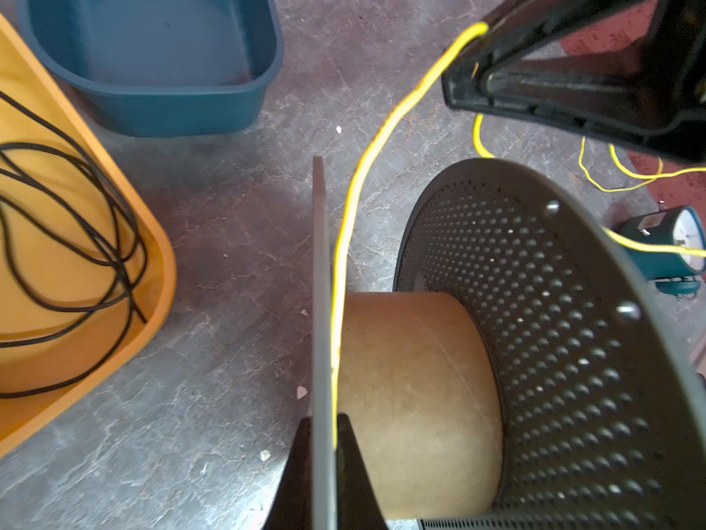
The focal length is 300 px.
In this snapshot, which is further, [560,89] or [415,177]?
[415,177]

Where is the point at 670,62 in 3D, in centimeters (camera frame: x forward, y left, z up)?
(9.5, -9.0, 5.5)

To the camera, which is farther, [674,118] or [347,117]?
[347,117]

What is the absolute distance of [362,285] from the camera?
0.926 ft

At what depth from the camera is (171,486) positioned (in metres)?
0.192

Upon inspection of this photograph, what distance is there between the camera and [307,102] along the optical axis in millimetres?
305

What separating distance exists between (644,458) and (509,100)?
0.100 meters

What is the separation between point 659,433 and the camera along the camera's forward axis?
0.214 feet

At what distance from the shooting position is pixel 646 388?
6.7 centimetres

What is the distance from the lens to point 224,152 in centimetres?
25.8

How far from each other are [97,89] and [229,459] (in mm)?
246

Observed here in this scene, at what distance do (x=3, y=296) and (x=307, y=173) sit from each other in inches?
9.45

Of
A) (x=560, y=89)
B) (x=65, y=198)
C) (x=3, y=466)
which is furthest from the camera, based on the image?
(x=65, y=198)

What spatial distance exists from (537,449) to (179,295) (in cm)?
22.8

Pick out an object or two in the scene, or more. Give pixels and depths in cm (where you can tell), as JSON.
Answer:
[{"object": "teal clock", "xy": [674, 238], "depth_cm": 38.5}, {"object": "thin yellow cable", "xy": [358, 183]}, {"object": "cardboard core", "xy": [415, 390], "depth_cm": 10.6}]

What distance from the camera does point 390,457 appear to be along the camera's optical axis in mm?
100

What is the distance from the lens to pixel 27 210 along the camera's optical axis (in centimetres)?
18.6

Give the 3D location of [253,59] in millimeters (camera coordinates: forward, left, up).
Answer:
(278, 97, 186)
